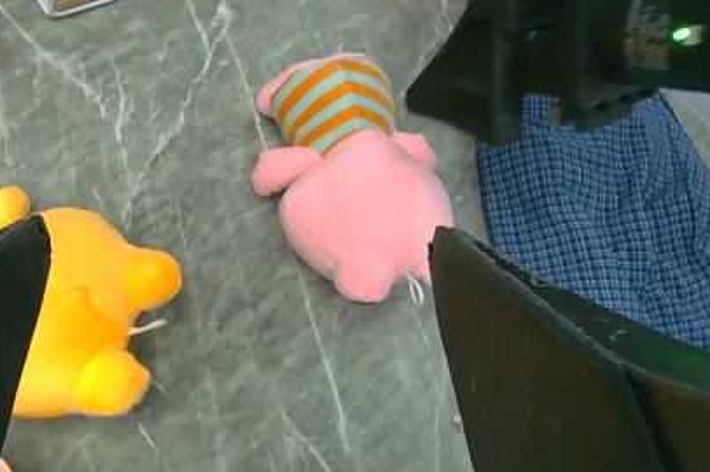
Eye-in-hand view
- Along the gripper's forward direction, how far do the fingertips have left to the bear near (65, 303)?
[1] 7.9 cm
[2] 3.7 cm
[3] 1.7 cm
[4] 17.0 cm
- 1
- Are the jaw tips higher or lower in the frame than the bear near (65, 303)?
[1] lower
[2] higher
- 2
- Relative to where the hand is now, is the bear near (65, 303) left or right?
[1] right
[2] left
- 2
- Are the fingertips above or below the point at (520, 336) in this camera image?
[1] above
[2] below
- 1
